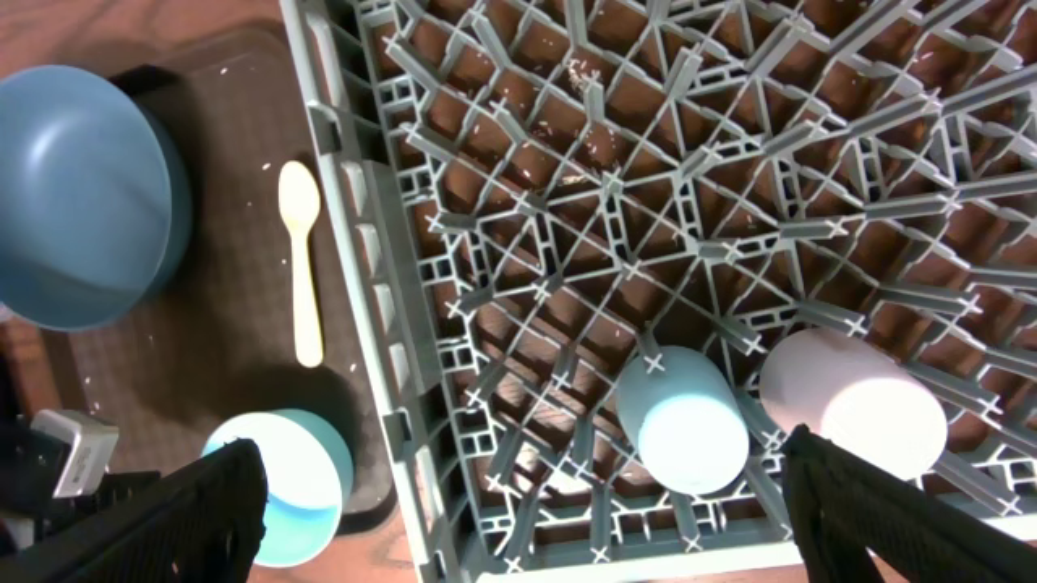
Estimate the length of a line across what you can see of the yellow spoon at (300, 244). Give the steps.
Physical span ≈ 15.9 cm
Endpoints: (298, 162), (303, 364)
Span in pixels = √((303 − 298)² + (364 − 162)²) = 202 px
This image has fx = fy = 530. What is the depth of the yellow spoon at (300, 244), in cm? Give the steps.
Distance from the camera = focal length × physical span / span in pixels = 530 × 15.9 / 202 = 41.7 cm
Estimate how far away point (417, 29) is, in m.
0.385
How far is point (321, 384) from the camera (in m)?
0.426
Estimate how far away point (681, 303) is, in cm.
36.8
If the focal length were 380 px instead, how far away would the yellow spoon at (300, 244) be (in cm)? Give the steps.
Distance from the camera = focal length × physical span / span in pixels = 380 × 15.9 / 202 = 29.9 cm
